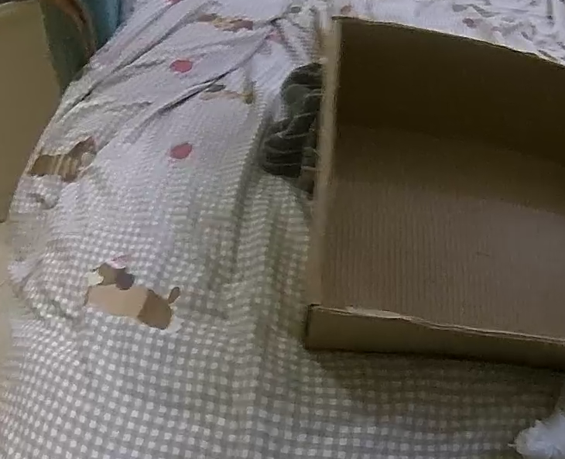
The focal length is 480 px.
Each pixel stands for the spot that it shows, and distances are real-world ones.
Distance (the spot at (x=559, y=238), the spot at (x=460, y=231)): 0.083 m
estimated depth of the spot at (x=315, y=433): 0.229 m
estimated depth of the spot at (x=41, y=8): 0.483 m
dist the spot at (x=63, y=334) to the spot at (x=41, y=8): 0.421 m
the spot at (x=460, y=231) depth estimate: 0.323 m
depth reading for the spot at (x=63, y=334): 0.293 m
